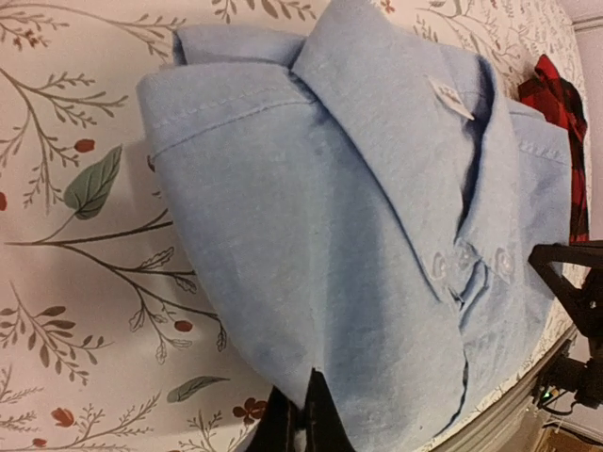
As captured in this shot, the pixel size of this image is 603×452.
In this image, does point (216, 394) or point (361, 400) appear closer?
point (361, 400)

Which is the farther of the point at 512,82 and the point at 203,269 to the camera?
the point at 512,82

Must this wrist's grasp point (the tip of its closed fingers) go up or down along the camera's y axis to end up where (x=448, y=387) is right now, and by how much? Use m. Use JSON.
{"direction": "down", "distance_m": 0.021}

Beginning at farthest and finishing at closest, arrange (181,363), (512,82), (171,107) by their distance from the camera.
(512,82) > (181,363) > (171,107)

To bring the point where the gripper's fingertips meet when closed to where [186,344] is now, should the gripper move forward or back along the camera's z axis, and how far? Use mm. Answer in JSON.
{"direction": "forward", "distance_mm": 39}

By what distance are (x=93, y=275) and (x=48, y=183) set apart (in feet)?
0.138

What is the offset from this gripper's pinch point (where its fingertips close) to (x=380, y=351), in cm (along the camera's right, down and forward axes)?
(2.7, -0.7, 0.8)

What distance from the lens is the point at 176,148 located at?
82 millimetres

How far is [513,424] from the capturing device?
37.5 cm

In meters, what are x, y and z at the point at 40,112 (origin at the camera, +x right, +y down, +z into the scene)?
(-0.104, -0.044, 0.095)

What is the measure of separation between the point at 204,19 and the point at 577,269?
2.227ft

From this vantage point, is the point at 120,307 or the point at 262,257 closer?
the point at 262,257

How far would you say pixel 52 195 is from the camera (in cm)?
10.1

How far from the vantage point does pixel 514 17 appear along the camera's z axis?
0.276 m

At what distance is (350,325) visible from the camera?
101mm

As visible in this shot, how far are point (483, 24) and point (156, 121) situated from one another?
31.5 cm

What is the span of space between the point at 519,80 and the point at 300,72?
32.0 centimetres

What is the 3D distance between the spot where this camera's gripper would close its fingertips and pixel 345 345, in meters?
0.020

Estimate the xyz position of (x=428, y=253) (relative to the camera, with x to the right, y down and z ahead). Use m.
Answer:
(0.047, 0.012, 0.109)

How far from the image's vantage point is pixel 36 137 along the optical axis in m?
0.096

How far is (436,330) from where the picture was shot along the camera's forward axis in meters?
0.112

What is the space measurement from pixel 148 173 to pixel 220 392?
109 millimetres

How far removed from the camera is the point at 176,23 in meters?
0.118

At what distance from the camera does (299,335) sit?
9.1 centimetres

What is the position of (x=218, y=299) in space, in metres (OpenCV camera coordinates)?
(-0.022, 0.022, 0.086)

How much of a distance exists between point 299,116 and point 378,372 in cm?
9.1

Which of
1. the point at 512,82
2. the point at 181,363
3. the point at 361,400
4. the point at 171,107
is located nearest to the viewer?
the point at 171,107
